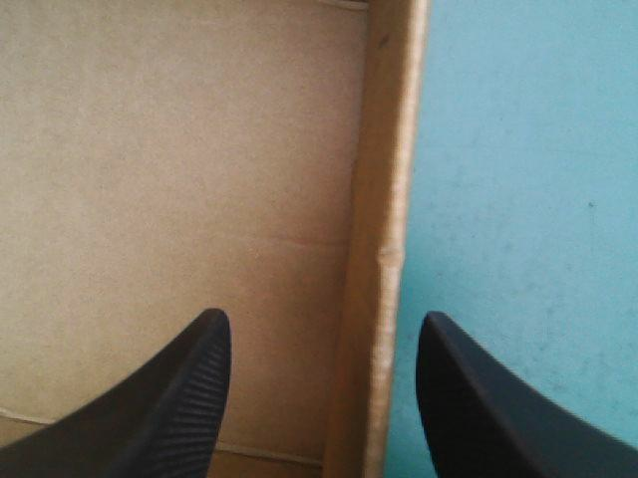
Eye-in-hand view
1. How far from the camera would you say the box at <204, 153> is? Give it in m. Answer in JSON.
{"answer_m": 0.191}
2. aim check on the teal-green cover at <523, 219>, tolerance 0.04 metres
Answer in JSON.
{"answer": false}
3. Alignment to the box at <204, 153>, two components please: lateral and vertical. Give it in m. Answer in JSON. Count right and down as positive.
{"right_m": -0.045, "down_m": -0.028}
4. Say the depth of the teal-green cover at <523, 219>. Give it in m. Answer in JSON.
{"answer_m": 0.185}
